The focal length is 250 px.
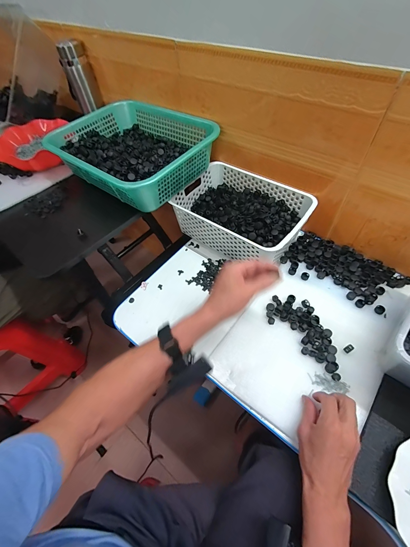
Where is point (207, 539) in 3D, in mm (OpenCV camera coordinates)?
(4, 419, 401)

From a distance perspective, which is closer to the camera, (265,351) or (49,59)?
(265,351)

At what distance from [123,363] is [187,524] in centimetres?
31.0

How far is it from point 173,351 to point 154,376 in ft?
0.147

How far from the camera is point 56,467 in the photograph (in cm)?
26.9

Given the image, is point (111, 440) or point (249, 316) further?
point (111, 440)

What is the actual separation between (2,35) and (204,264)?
4.446ft

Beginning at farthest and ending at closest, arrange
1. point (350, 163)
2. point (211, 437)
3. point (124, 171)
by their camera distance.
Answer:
point (211, 437) > point (124, 171) > point (350, 163)

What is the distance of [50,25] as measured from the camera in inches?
28.81

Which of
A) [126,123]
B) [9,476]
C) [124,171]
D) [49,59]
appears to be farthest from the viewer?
[49,59]

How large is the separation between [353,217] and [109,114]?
72.3 cm

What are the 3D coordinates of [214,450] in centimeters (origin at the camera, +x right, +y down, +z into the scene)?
(4.6, 89.2, 128.6)

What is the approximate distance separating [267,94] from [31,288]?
791mm

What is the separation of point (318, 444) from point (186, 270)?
420mm

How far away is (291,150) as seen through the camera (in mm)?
566

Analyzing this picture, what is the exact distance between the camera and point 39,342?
0.971 metres

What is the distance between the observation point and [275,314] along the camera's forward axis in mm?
528

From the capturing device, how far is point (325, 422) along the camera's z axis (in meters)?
0.360

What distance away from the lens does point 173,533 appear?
40.6cm

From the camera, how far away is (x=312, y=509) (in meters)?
0.329

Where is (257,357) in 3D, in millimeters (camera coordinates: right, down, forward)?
(101, 161, 490)

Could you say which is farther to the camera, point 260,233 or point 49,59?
point 49,59

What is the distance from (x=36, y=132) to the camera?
80.5 centimetres
